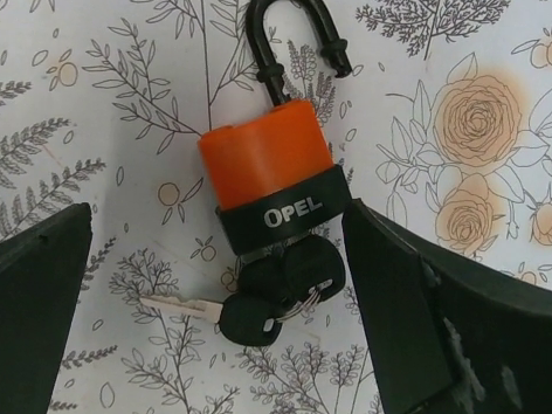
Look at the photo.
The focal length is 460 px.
Distance from the claw tips to the padlock at (280, 185) is estimated at 23 mm.
To bring the tool in line with the black-headed key at (246, 318), nudge it right.
